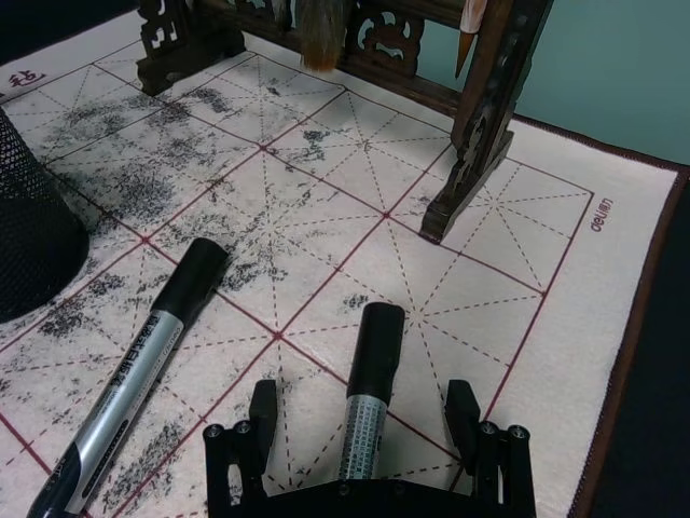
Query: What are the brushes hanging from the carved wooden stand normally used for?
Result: They are normally used for calligraphy or painting with ink.
Query: Estimate the camera's range to the spot at pixel <483, 454>. Give it in inches.
Result: 5.3in.
Query: At what distance from the camera does the spot at pixel <668, 48> appear? Give it in inches.
Result: 10.0in.
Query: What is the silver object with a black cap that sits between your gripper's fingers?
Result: A marker pen
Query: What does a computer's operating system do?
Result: It manages the computer's hardware and lets other programs run on it.
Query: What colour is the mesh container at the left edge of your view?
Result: Black
Query: Find the depth of the black-capped marker at <372, 340>. Give it in inches.
Result: 7.4in.
